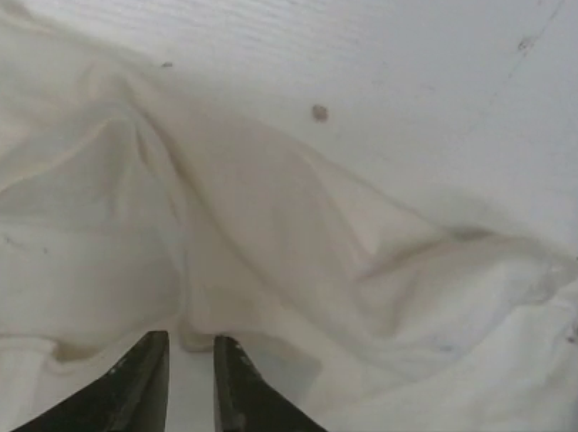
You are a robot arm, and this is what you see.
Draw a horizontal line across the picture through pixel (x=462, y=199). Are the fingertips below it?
Yes.
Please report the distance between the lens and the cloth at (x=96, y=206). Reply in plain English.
The z-distance from the camera to the cloth is 20.1cm.
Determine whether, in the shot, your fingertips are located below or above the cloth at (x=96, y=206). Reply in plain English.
In the shot, the fingertips are below the cloth at (x=96, y=206).
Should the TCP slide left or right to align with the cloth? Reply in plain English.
Horizontally, the cloth is offset from the gripper to the left.
